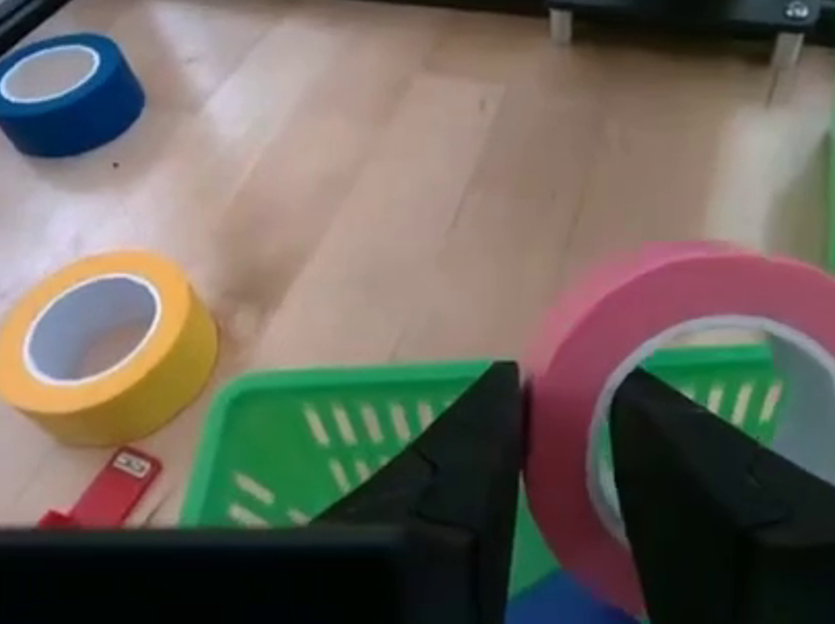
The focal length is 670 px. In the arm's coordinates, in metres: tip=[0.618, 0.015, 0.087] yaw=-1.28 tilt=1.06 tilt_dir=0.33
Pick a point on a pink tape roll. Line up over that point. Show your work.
Pink tape roll: at (681, 289)
Spot straight below the gripper: (571, 396)
Error right in the picture: about 0.017 m
Error up in the picture: about 0.007 m
Picture right, in the arm's axes = (cos(yaw), sin(yaw)) = (cos(-1.28), sin(-1.28)) = (0.287, -0.958)
Picture up, in the arm's axes = (-sin(yaw), cos(yaw)) = (0.958, 0.287)
Move = error right * picture right + error up * picture up = 0.017 * (0.287, -0.958) + 0.007 * (0.958, 0.287) = (0.012, -0.014) m
Goal = tip + move = (0.618, 0.015) + (0.012, -0.014) = (0.630, 0.001) m
Distance to move = sqrt(0.012^2 + (-0.014)^2) = 0.018 m
Already lined up (within 0.02 m)? 0.018 < 0.02, so yes
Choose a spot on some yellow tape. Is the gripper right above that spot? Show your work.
Yellow tape: at (118, 291)
Spot straight below the gripper: (571, 396)
Error right in the picture: about -0.147 m
Error up in the picture: about 0.086 m
Picture right, in the arm's axes = (cos(yaw), sin(yaw)) = (cos(-1.28), sin(-1.28)) = (0.287, -0.958)
Picture up, in the arm's axes = (-sin(yaw), cos(yaw)) = (0.958, 0.287)
Move = error right * picture right + error up * picture up = -0.147 * (0.287, -0.958) + 0.086 * (0.958, 0.287) = (0.040, 0.166) m
Goal = tip + move = (0.618, 0.015) + (0.040, 0.166) = (0.658, 0.181) m
Distance to move = sqrt(0.040^2 + 0.166^2) = 0.171 m
Lined up (within 0.02 m)? 0.171 >= 0.02, so no
